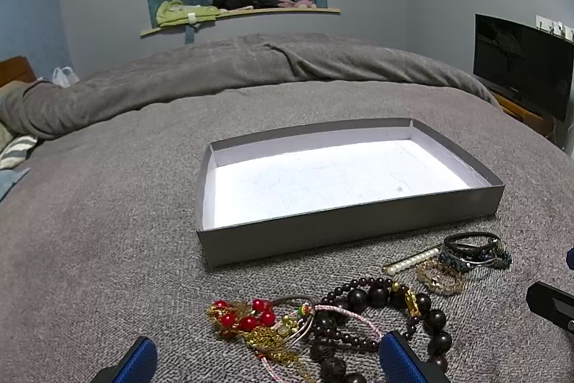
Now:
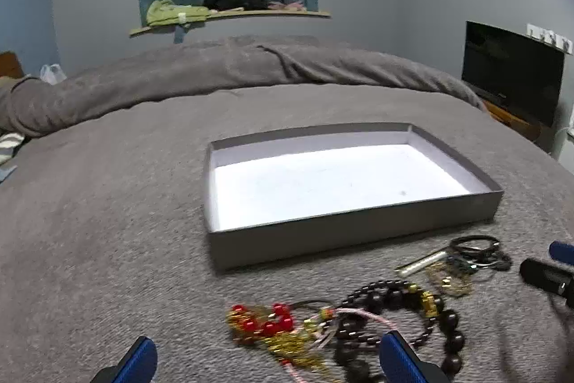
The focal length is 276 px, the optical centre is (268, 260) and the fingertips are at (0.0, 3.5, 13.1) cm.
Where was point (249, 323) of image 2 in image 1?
[227, 317]
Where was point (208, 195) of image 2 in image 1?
[203, 195]
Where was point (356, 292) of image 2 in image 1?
[337, 289]
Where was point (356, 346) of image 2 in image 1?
[333, 344]
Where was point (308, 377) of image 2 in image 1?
[282, 372]
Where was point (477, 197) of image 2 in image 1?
[476, 192]
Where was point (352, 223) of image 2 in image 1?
[343, 220]
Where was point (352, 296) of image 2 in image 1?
[333, 293]
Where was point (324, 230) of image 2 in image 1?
[313, 227]
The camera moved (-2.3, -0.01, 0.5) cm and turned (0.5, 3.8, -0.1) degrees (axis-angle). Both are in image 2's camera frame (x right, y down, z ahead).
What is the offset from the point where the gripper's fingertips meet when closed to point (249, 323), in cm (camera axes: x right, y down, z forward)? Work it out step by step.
In image 1: (227, 317)
Lens distortion: small
With the camera's turn undone = (227, 317) rotated by (-0.5, -3.8, 0.1) degrees = (208, 320)
Parallax in x = 208 - 249 = -41 px
Pixels from centre = 208 - 268 = -60 px
Depth = (focal length * move right - pixels from centre * move ahead) / parallax = (276 * (-2.3) - (-60) * 0.5) / (-41) = (-634.8 - (-30)) / (-41) = -604.8 / (-41) = 14.8 cm
Right of the camera = (x - centre x) * depth / focal length = (249 - 268) * 14.8 / 276 = -1.0 cm
Down from the camera = (y - centre y) * depth / focal length = (323 - 260) * 14.8 / 276 = 3.4 cm
From the fingertips = (right, down, depth) - fingertips = (-1.0, 3.4, 14.8) - (0.0, 3.5, 13.1) = (-1.0, -0.1, 1.7) cm
Would closing now pinch that exact spot? no
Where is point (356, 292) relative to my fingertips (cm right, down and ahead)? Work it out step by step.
In image 1: (337, 289)
Lens distortion: small
With the camera's turn undone = (337, 289) rotated by (-0.5, -3.8, 0.1) degrees = (318, 291)
Parallax in x = 318 - 356 = -38 px
Pixels from centre = 318 - 268 = 50 px
Depth = (focal length * move right - pixels from centre * move ahead) / parallax = (276 * (-2.3) - 50 * 0.5) / (-38) = (-634.8 - 25) / (-38) = -659.8 / (-38) = 17.4 cm
Right of the camera ≈ 5.8 cm
Down from the camera ≈ 2.1 cm
From the fingertips = (right, down, depth) - fingertips = (5.8, 2.1, 17.4) - (0.0, 3.5, 13.1) = (5.8, -1.4, 4.3) cm
Would closing now pinch that exact spot? no
